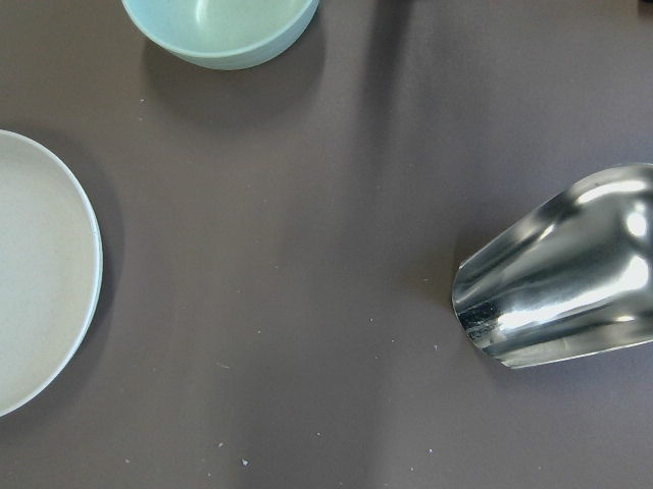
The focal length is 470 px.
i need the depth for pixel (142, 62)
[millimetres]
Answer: 344 millimetres
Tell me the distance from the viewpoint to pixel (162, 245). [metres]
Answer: 0.326 metres
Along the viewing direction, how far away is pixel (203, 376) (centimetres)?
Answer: 31.1 centimetres
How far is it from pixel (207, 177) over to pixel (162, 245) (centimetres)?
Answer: 5.6 centimetres
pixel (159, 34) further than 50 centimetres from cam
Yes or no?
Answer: no
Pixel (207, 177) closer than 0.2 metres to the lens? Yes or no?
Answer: no
